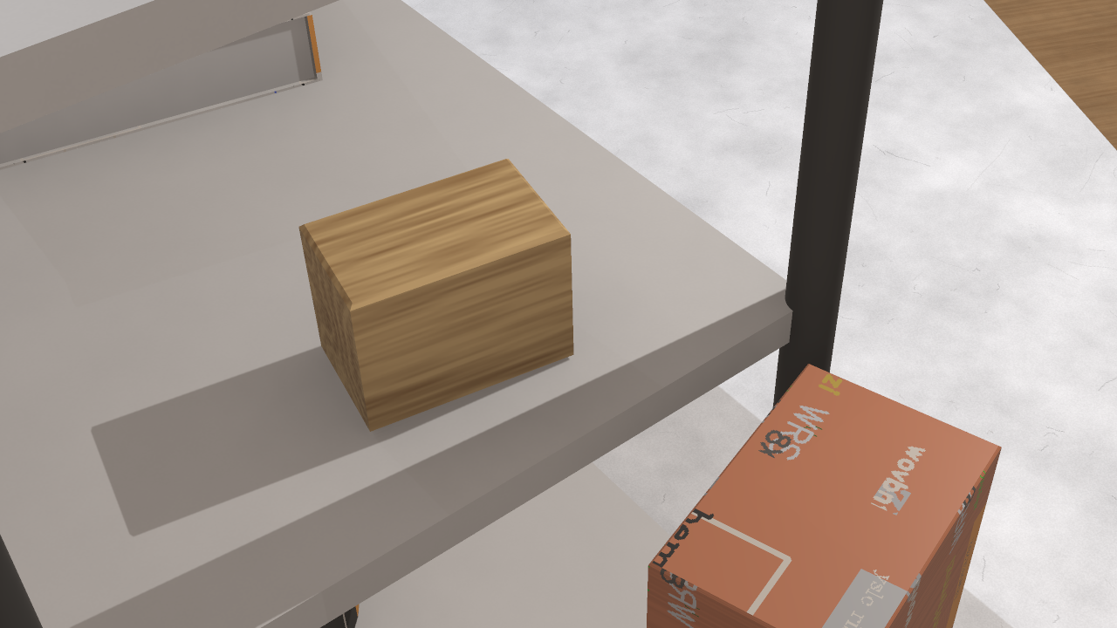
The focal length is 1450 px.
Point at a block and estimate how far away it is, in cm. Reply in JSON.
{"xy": [441, 290], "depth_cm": 39.9}
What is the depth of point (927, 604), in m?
0.422
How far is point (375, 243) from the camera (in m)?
0.406
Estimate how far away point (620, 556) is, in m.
0.609
